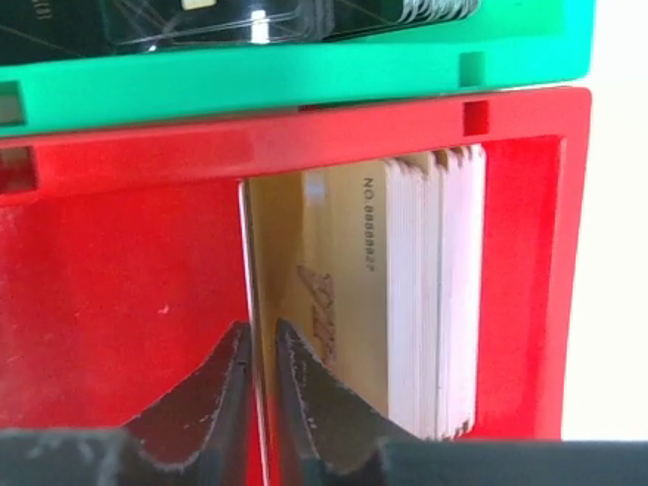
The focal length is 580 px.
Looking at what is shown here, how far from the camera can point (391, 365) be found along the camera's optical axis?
16.0 cm

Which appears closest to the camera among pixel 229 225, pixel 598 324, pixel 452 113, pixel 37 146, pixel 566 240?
pixel 37 146

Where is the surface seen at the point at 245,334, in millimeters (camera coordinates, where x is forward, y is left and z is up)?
(134, 19, -22)

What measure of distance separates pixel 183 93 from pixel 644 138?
244 mm

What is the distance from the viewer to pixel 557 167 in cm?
14.2

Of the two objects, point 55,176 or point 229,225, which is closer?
point 55,176

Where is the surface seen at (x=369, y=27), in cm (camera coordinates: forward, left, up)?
(15.2, -1.1, 5.5)

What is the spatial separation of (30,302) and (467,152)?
131mm

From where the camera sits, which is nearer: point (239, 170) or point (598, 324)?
point (239, 170)

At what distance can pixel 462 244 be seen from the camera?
0.161 m

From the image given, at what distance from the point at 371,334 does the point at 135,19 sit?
0.109 m

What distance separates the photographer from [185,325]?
18.7cm

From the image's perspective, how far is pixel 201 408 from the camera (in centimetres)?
8.8

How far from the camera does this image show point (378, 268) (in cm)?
15.5

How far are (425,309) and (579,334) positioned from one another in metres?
0.154

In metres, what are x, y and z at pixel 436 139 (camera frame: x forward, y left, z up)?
(0.122, -0.023, 0.021)

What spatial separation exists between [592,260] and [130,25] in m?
0.223

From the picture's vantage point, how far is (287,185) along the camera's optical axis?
17.5 cm

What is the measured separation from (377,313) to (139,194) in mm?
80

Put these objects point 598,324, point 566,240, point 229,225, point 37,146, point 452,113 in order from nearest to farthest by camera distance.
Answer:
1. point 37,146
2. point 452,113
3. point 566,240
4. point 229,225
5. point 598,324

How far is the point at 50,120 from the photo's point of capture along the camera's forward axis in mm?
88

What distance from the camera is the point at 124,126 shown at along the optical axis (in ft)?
0.312

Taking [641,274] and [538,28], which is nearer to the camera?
[538,28]
